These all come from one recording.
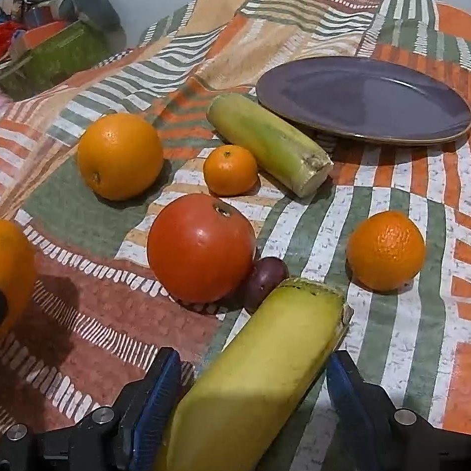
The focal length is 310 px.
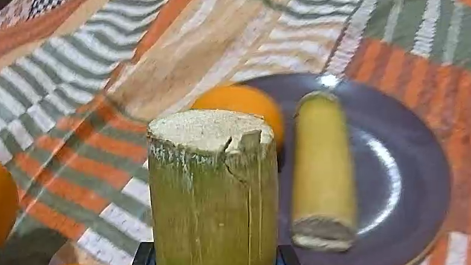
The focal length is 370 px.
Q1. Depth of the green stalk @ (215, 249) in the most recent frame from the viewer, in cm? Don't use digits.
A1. nine centimetres

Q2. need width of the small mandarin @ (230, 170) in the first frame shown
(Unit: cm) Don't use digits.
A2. three centimetres

